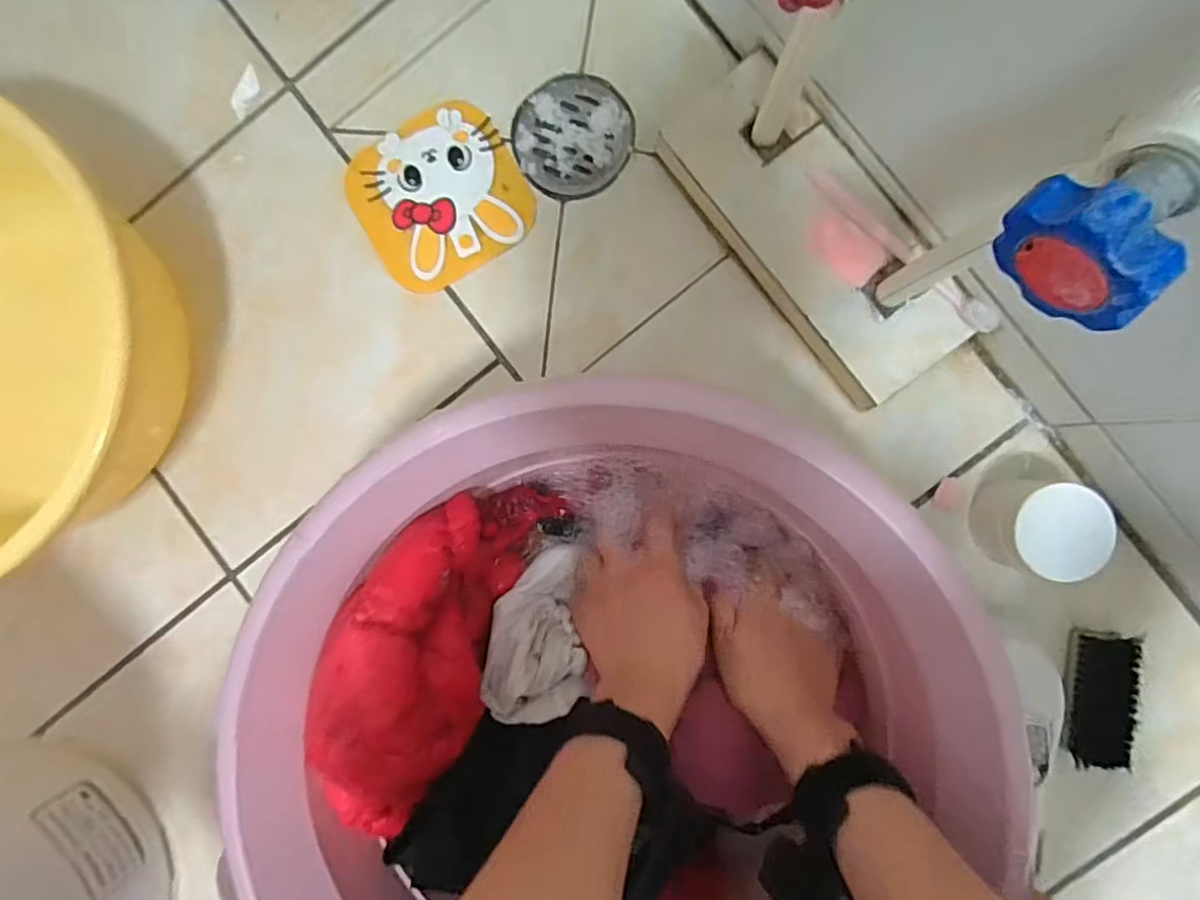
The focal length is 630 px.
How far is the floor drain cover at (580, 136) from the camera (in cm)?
54.5
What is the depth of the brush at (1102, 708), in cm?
49.6
